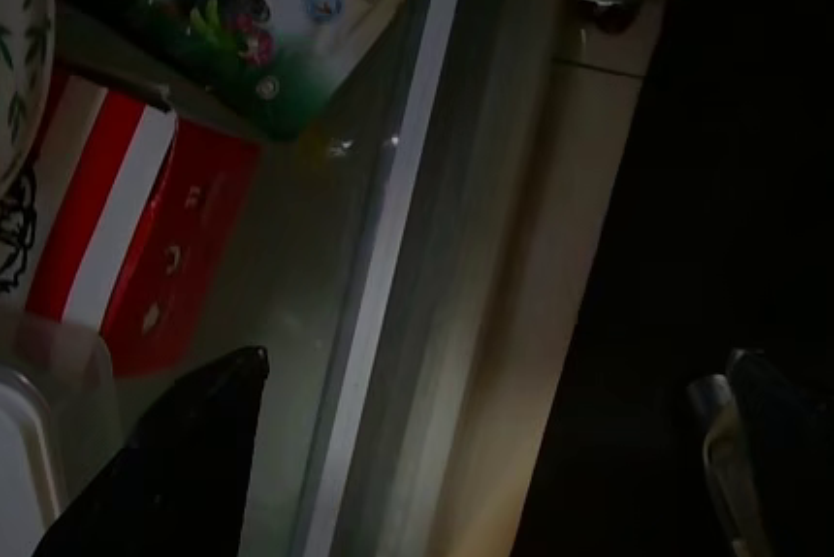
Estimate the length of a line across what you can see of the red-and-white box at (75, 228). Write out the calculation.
True span ~ 8.4 cm
Opposite edges: (36, 313), (138, 95)
Span in pixels = sqrt((138 - 36)**2 + (313 - 95)**2) = 241 px
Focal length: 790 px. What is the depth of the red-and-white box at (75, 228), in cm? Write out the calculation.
Distance from the camera = focal length * true span / span in pixels = 790 * 8.4 / 241 = 27.5 cm
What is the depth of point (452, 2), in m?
0.315
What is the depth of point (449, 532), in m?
0.593
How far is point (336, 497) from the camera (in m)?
0.314
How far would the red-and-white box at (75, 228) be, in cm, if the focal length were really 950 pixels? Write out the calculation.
Distance from the camera = focal length * true span / span in pixels = 950 * 8.4 / 241 = 33.1 cm
